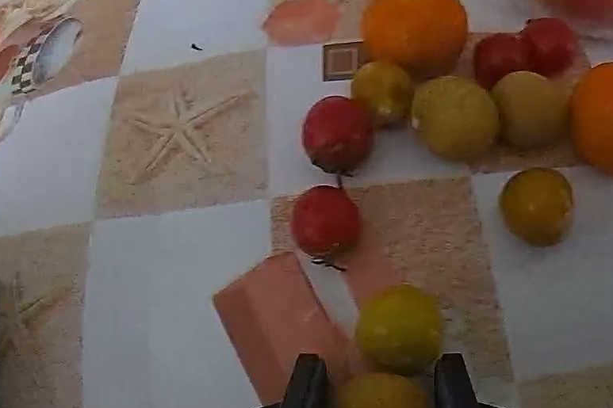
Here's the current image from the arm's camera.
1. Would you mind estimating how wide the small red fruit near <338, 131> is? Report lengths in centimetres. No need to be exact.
2 cm.
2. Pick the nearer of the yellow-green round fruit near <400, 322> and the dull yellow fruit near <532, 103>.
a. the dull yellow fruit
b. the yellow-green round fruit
b
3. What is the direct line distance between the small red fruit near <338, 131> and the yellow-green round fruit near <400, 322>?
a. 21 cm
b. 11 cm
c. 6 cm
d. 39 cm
c
